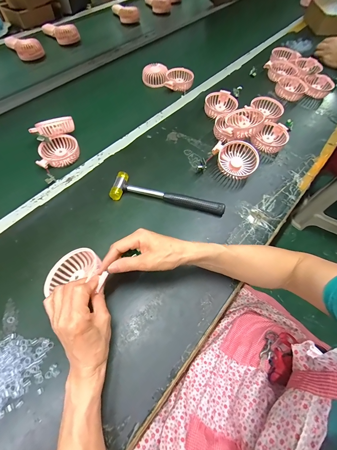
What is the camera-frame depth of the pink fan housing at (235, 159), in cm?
52.1
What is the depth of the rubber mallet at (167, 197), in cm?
47.2
